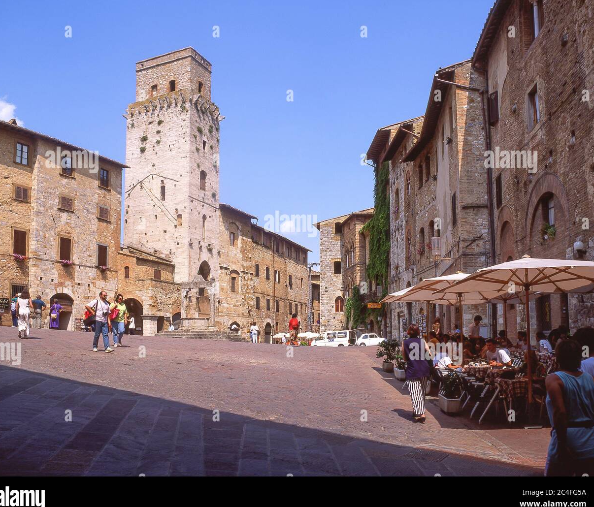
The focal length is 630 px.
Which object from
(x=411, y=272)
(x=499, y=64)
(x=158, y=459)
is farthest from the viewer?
(x=411, y=272)

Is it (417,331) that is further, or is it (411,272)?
(411,272)

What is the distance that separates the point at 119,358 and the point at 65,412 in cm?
752

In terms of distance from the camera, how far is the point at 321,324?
52.9 m

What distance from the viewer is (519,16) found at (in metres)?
16.1

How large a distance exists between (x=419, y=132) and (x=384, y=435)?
24.9 m

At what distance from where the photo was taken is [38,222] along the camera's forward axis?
33.9m

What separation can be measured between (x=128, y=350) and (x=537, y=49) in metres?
13.3

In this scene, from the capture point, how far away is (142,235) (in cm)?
4634

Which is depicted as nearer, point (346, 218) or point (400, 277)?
point (400, 277)

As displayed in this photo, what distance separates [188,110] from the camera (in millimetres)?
46630

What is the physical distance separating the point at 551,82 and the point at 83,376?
37.8 ft

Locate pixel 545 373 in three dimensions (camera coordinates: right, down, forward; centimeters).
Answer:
(390, 189, 992)

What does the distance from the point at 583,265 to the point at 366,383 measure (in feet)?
21.3

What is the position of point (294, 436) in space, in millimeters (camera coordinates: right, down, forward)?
(-33, 2225, 7647)

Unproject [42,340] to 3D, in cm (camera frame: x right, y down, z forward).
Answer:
(-766, 263, 1887)

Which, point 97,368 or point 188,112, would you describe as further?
point 188,112

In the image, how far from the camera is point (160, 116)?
157 ft

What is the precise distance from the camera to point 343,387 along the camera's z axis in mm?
13132

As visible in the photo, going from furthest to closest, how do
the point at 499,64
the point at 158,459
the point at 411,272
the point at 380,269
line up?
the point at 380,269, the point at 411,272, the point at 499,64, the point at 158,459

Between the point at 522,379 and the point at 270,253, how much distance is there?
50178mm

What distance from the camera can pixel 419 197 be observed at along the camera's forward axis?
28503mm

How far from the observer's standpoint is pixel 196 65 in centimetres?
4847
